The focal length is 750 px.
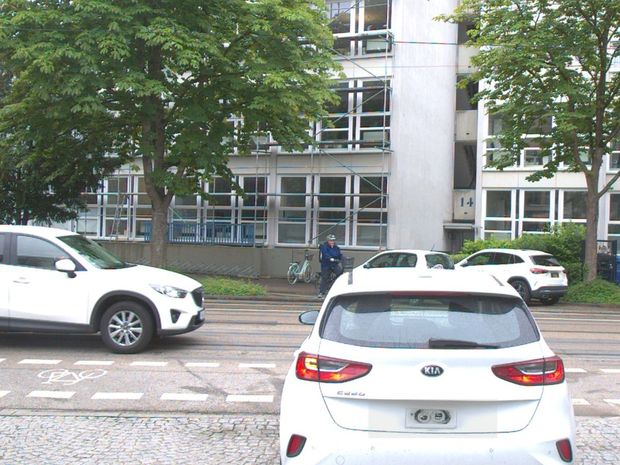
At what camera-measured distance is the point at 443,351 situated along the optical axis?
3.99 meters

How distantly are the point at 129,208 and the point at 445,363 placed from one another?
32.8 meters

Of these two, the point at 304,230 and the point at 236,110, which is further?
the point at 304,230

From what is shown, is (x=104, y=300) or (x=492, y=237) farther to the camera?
(x=492, y=237)

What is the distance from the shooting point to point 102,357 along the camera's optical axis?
34.3 feet

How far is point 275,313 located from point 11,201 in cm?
1419

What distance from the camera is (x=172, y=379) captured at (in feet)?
29.8

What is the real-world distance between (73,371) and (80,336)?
133 centimetres

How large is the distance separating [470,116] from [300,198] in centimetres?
945

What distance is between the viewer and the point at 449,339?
401cm

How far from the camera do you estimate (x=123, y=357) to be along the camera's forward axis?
1042 centimetres

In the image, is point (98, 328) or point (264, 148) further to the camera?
point (264, 148)

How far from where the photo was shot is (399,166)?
29665 millimetres

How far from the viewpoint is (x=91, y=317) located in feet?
35.2

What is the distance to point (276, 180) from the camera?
3204 centimetres

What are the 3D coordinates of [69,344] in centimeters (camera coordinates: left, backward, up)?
(334, -1065, -148)

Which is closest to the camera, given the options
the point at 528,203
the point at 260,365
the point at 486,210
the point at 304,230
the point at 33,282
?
the point at 260,365

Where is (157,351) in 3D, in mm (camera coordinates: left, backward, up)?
(2192, -10904, -1628)

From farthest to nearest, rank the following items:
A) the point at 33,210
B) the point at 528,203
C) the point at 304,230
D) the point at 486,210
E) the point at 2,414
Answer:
1. the point at 528,203
2. the point at 486,210
3. the point at 304,230
4. the point at 33,210
5. the point at 2,414

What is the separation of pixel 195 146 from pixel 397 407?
18988 mm

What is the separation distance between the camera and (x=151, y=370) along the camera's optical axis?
963 cm

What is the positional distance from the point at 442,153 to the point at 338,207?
5964 mm

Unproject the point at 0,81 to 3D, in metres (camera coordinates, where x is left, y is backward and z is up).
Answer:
(10.07, -25.23, 4.71)
